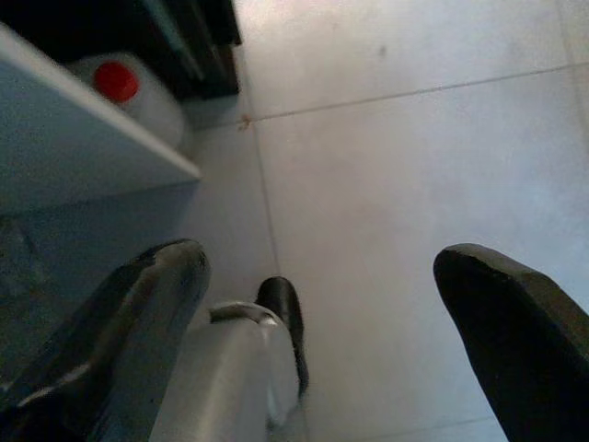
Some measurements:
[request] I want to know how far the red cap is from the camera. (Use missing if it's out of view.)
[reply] It's 403 mm away.
